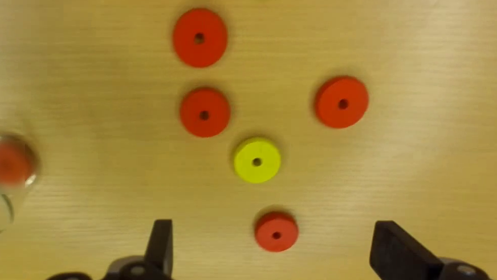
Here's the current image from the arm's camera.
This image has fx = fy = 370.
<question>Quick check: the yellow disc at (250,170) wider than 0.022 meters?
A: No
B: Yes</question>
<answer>B</answer>
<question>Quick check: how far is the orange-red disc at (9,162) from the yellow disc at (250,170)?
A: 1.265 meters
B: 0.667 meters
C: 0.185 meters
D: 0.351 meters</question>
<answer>C</answer>
